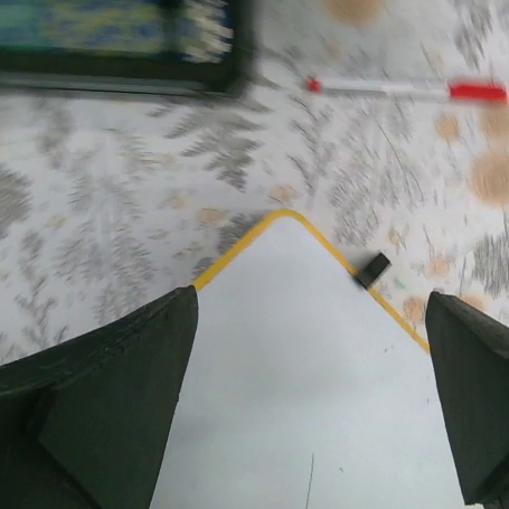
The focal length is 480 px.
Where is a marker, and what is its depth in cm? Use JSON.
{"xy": [459, 90], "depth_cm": 35.0}
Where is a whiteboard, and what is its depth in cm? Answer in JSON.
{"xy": [307, 430], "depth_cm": 26.5}
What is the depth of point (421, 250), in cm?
36.7
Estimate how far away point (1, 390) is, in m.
0.069
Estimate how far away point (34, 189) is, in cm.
37.2
